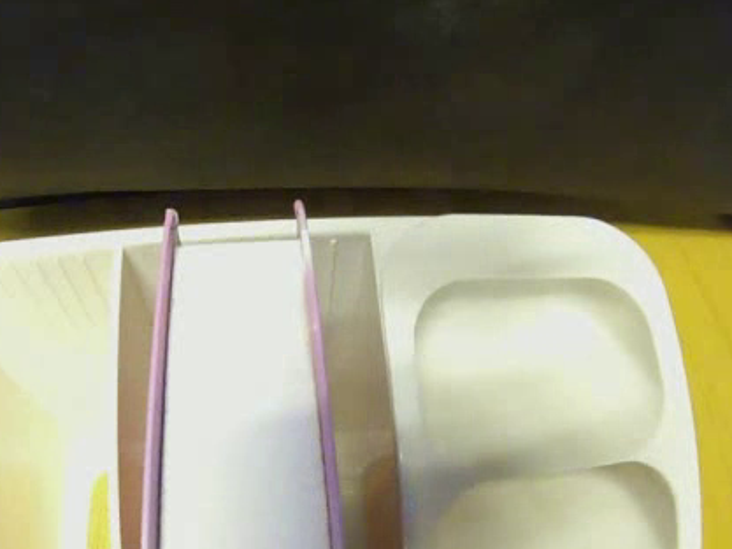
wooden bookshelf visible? no
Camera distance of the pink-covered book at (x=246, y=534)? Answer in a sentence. The distance between the lens and the pink-covered book at (x=246, y=534) is 7.8 centimetres.
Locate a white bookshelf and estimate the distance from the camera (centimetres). (x=536, y=253), 18.7 centimetres
